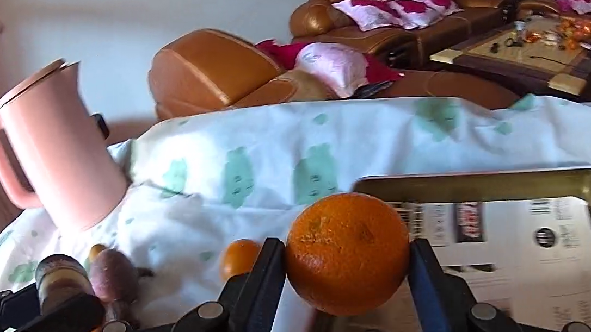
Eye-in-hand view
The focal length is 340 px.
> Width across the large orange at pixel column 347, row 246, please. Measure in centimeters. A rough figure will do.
~4 cm
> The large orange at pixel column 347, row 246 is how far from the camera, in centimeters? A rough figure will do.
~11 cm
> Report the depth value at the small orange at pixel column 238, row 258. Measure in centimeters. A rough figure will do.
~23 cm
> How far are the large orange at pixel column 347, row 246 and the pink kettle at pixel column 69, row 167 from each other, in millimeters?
~411 mm
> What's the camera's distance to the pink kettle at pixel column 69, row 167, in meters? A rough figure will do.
~0.32 m
